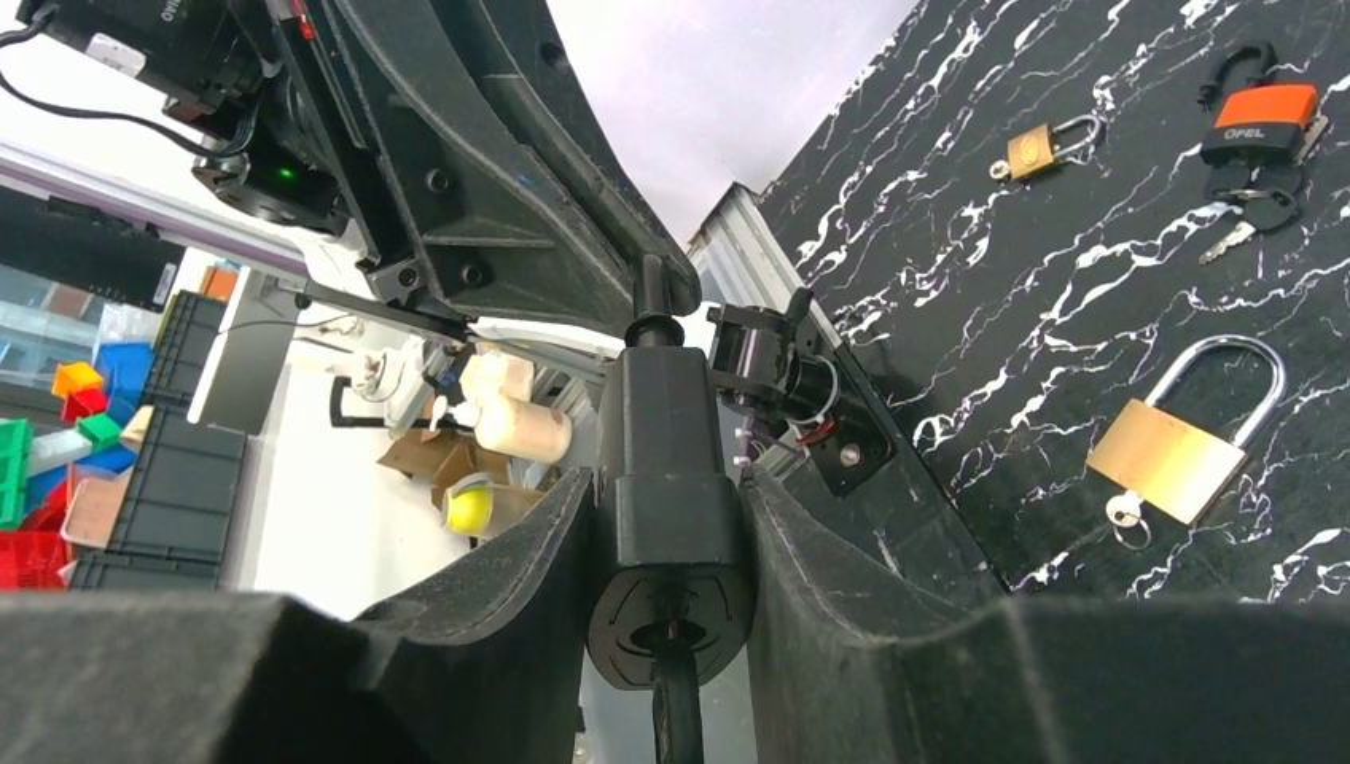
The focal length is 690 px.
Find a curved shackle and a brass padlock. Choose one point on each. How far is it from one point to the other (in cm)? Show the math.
Curved shackle: pixel (1225, 341), depth ≈ 40.2 cm
Brass padlock: pixel (1159, 457), depth ≈ 40.2 cm
Gap in the image plane ≈ 7.9 cm
Depth gap = 40.2 - 40.2 = 0.0 cm
Straight-line distance = √(gap in the image plane² + depth gap²) = √(7.9² + 0.0²) = 7.9 cm
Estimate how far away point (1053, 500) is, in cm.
45.8
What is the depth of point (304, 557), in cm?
228.9
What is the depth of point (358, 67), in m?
0.177
